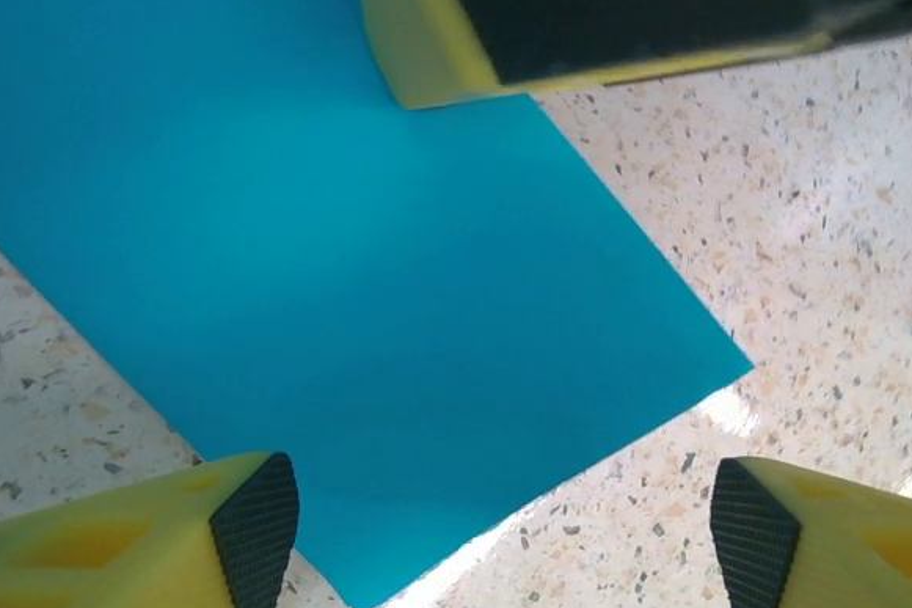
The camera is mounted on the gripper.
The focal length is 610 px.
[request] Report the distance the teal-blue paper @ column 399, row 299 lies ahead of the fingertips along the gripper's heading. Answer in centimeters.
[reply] about 5.0 centimeters
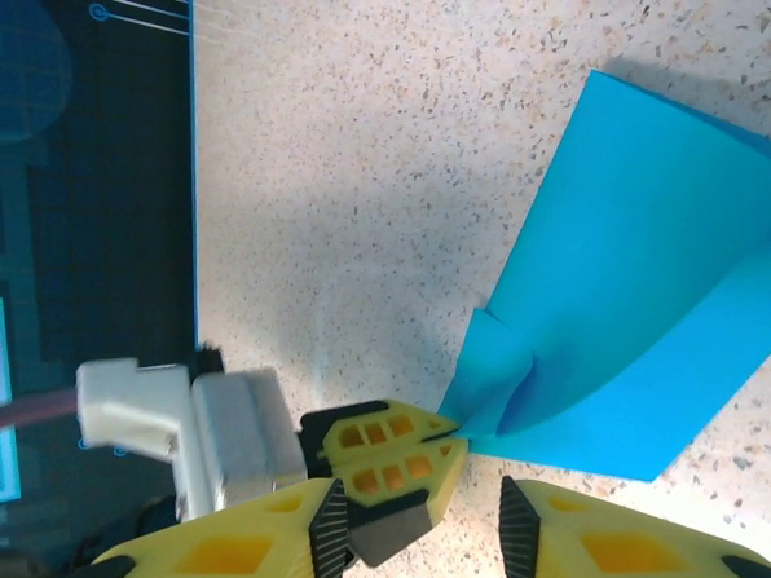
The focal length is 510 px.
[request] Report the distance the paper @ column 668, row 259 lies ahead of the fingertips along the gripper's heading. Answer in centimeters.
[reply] about 7.5 centimeters
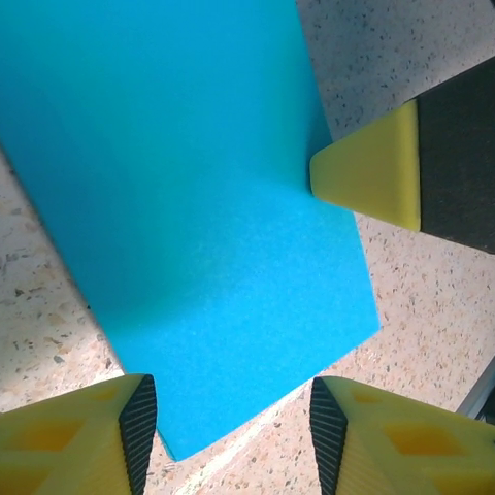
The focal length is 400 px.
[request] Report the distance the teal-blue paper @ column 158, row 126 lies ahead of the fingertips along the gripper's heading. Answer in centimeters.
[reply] about 5.8 centimeters
